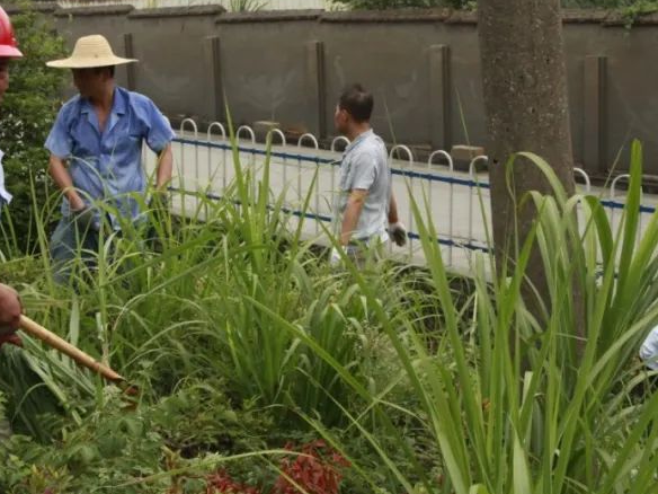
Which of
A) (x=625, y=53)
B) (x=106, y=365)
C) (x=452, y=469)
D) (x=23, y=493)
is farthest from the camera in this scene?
(x=625, y=53)

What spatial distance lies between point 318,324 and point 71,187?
2248mm

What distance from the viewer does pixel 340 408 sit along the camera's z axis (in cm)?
325

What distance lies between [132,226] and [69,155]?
160cm

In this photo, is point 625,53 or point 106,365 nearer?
point 106,365

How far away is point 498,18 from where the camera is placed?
3.50 m

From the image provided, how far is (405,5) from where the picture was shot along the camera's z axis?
16.0 meters

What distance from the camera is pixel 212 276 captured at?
3.78 metres

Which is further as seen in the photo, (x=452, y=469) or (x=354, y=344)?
(x=354, y=344)

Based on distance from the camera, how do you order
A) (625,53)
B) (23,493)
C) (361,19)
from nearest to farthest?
(23,493) → (625,53) → (361,19)

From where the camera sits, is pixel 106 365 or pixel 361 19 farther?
pixel 361 19

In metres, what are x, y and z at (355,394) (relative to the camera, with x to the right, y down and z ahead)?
(0.07, 0.42, 3.54)

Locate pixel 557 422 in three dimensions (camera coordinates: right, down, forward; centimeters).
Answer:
(46, 35, 251)

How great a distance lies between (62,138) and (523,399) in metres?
3.81

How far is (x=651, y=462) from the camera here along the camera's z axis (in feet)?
7.54

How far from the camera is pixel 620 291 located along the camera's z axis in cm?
280

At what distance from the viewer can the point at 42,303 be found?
13.1 ft

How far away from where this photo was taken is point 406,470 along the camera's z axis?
3116mm

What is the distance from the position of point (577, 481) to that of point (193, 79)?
15.5m

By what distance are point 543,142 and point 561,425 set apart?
3.98 feet

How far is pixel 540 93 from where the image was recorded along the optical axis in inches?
138

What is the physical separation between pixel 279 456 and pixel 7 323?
2.59 ft

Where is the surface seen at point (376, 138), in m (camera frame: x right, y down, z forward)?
(0.23, -0.52, 5.82)
